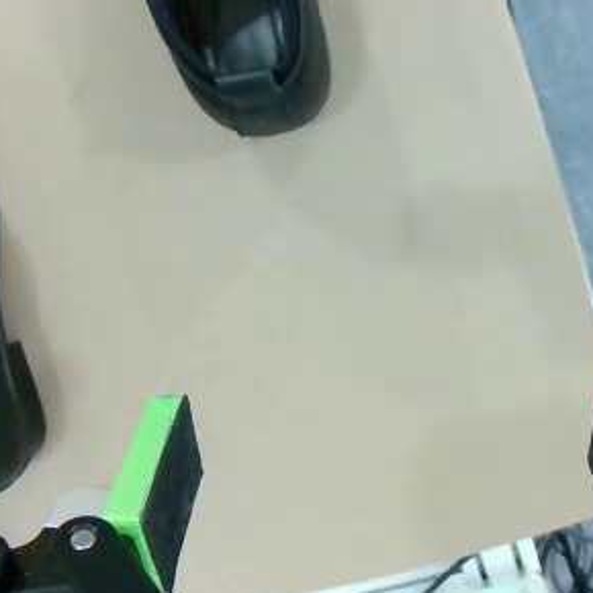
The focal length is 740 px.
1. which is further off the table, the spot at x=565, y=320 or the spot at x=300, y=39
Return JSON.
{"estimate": "spot at x=300, y=39"}
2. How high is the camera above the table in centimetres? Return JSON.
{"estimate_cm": 38.9}
